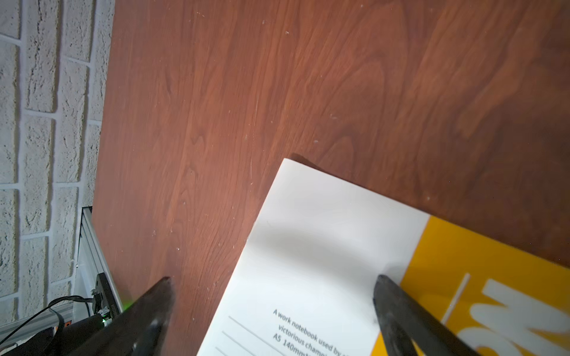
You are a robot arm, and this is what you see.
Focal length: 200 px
lateral move to align with the white-and-yellow paper notebook located at (323, 246): Right 0.03m
forward gap from the jaw tips along the tool axis to the white-and-yellow paper notebook located at (323, 246): 0.02m
